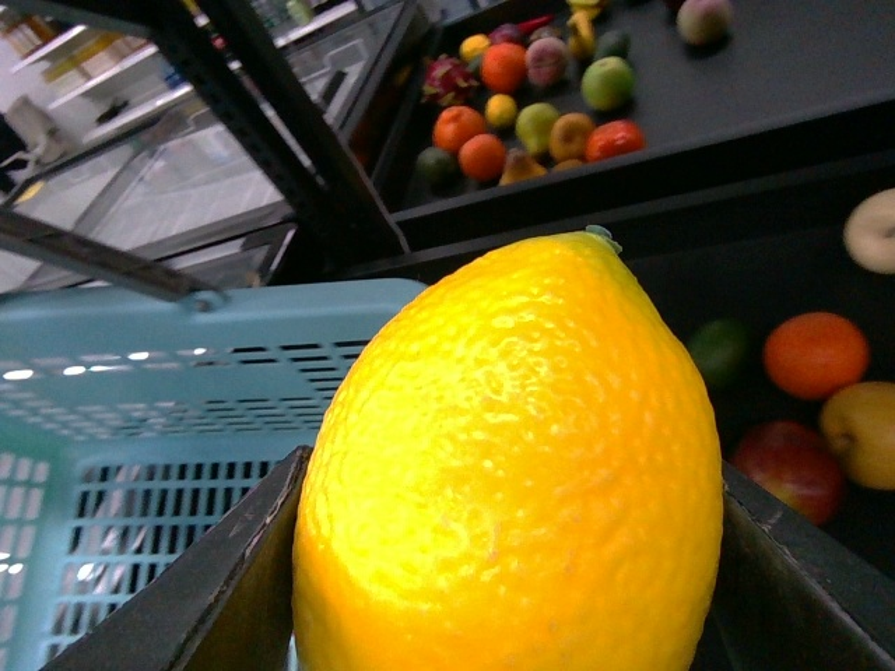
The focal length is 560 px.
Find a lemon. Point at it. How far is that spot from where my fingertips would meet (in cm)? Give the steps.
Where the fingertips would meet: at (491, 467), depth: about 10.0 cm
Lemon: at (511, 477), depth: about 6.5 cm
Forward = object depth - fingertip depth = 6.5 - 10.0 = -3.5 cm
Right of the fingertips: about 0.0 cm
Down from the fingertips: about -0.7 cm
Distance = sqrt(forward^2 + right^2 + down^2) = sqrt((-3.5)^2 + 0.0^2 + (-0.7)^2) = 3.6 cm
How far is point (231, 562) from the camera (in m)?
0.068
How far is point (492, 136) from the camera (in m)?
1.014
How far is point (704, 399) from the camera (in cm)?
7.9
